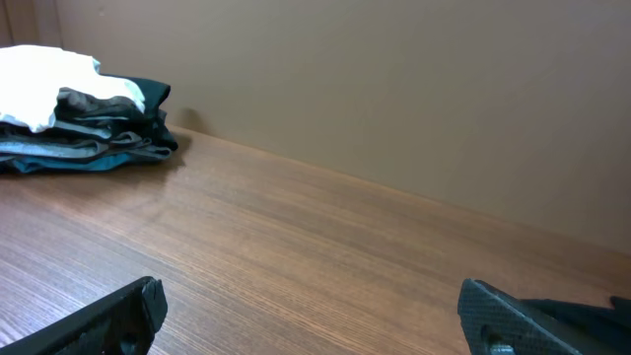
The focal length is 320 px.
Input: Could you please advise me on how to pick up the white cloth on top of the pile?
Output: Pinch it gently and lift it straight up so the layers beneath stay in place.
Input: Verify: the spot at x=30, y=211 has smaller depth from the camera than the plain wall located at x=395, y=89.
Output: Yes
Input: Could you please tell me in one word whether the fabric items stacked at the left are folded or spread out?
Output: Folded
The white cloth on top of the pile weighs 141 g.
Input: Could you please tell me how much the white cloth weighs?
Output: 141 g
Input: How much distance separates the camera from the spot at x=484, y=36?
Output: 0.491 m
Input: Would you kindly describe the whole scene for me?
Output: A brown wood-grain surface runs along a plain, light-toned wall. A pile of fabric items in white, dark and blue tones sits at the left, and some dark material is partly visible at the lower right. Two dark gripper fingers show at the bottom edge.
